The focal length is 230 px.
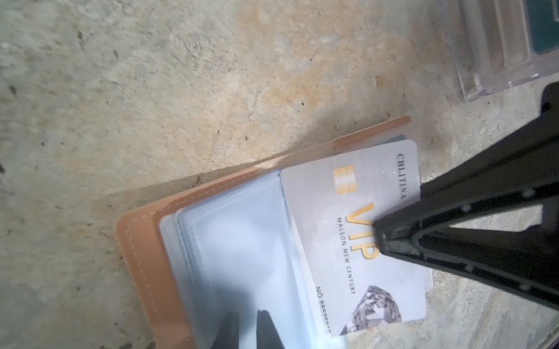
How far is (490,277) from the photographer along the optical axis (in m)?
0.106

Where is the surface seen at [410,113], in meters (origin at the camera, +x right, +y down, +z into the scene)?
(0.078, -0.034, 0.155)

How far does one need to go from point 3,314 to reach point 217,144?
0.085m

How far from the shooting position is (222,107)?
93mm

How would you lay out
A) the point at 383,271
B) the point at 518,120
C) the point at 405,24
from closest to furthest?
1. the point at 383,271
2. the point at 405,24
3. the point at 518,120

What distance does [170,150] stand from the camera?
83 millimetres

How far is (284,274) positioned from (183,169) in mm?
65

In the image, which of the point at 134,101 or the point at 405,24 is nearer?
the point at 134,101

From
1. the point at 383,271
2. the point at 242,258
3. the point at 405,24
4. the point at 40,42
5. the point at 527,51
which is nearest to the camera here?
the point at 40,42

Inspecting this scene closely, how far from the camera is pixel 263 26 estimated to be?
0.103 metres

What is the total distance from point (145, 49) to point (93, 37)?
0.61 inches

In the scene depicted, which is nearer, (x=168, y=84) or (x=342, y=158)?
(x=168, y=84)

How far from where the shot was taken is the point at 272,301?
105 mm

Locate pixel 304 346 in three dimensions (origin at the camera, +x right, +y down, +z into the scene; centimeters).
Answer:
(1.2, 8.0, 11.5)

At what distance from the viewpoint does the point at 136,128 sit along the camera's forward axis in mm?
77

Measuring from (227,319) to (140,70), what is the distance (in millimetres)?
91

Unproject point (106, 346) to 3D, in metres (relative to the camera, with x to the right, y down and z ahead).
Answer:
(-0.061, 0.057, 0.072)

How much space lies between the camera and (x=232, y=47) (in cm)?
9.5

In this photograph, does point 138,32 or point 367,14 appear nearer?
point 138,32

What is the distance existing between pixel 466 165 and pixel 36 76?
15.8cm

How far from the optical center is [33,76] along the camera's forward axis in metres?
0.063

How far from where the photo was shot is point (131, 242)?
76 mm

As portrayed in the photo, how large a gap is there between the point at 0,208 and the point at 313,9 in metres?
0.139
